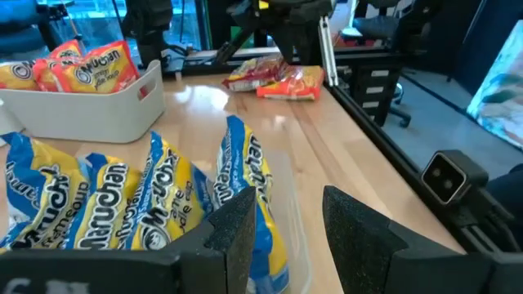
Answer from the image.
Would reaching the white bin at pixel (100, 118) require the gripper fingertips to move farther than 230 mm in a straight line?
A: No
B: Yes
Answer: B
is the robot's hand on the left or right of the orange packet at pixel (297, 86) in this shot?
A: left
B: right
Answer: A
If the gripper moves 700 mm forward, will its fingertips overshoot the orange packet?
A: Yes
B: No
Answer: A
